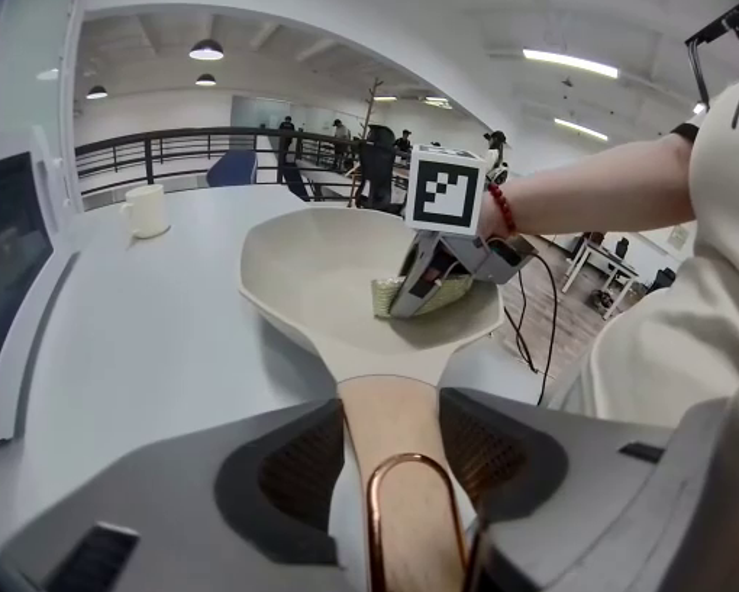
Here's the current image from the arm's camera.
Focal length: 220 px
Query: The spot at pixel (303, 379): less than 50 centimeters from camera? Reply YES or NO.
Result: YES
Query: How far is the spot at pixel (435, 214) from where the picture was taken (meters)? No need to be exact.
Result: 0.17
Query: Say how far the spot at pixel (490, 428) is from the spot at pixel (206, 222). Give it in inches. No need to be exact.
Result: 23
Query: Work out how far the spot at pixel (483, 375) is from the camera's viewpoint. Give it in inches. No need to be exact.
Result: 10
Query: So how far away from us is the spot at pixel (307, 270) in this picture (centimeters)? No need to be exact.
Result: 32
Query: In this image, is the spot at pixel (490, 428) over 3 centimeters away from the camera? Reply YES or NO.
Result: YES
